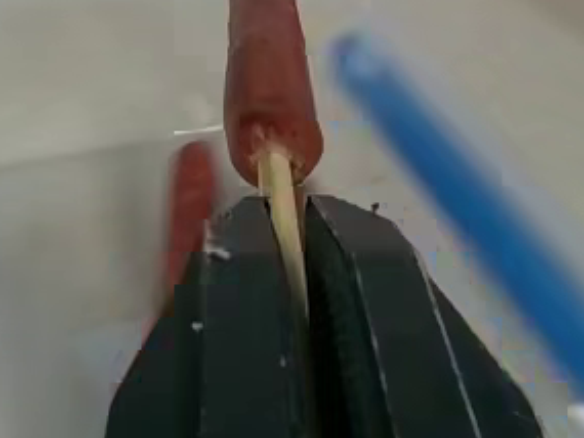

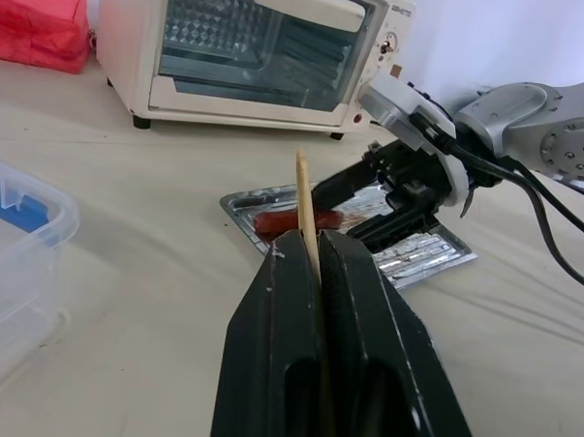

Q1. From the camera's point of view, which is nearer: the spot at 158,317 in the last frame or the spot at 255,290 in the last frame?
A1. the spot at 255,290 in the last frame

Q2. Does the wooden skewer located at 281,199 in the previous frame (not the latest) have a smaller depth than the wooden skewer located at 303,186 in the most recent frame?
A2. yes

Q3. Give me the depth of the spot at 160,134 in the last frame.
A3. 16.4 inches

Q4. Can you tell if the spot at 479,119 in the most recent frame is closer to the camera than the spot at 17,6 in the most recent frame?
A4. yes

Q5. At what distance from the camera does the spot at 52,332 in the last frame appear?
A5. 7.4 inches

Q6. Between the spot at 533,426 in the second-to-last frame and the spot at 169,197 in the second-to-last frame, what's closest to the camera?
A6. the spot at 533,426 in the second-to-last frame

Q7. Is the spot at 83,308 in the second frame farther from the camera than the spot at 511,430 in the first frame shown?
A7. yes

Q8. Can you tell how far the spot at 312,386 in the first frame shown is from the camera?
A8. 2.8 inches

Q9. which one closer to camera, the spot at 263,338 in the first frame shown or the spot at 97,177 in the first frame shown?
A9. the spot at 263,338 in the first frame shown

